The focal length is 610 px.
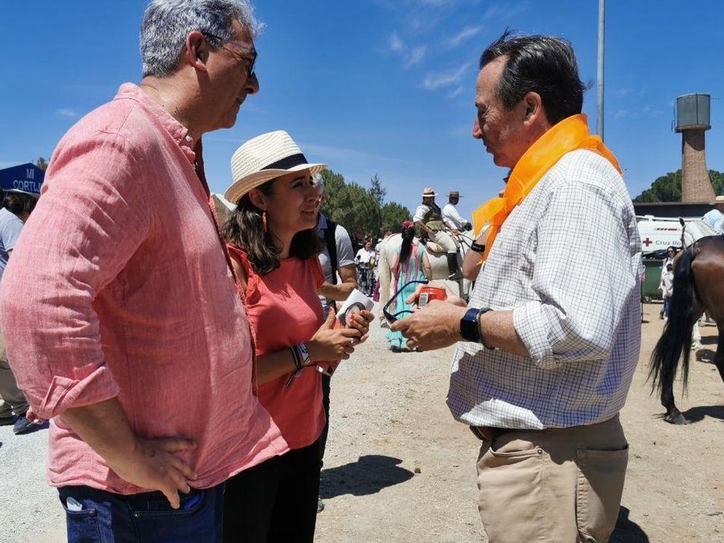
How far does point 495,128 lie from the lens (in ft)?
6.91

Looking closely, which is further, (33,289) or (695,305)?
(695,305)

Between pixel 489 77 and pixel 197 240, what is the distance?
1.26 meters

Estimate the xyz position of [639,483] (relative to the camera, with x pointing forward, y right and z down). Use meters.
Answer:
(4.54, 2.01, 1.54)

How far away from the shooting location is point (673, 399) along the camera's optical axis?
252 inches

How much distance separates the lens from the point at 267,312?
237 cm

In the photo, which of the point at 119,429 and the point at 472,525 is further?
the point at 472,525

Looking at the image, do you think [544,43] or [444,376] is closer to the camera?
[544,43]

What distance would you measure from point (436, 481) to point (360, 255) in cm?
1728

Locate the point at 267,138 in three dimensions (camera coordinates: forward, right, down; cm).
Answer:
(265, -41, -58)

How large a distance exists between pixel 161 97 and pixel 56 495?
12.3ft

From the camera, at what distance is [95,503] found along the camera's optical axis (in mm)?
1307

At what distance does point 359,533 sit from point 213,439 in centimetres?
263

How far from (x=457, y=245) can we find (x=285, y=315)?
1015 cm

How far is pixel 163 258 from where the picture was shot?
1240 millimetres

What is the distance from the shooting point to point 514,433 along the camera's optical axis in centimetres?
194

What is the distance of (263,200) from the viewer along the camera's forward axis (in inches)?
102

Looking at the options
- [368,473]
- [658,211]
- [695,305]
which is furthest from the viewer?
[658,211]

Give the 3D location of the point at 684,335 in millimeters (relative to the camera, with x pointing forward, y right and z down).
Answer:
(6132, 3157, 623)

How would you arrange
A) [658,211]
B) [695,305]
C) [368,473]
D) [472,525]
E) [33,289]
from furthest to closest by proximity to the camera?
[658,211] > [695,305] > [368,473] > [472,525] > [33,289]

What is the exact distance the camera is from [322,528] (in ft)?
12.3

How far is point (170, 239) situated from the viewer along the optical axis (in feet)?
4.08

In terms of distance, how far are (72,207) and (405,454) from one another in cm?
438
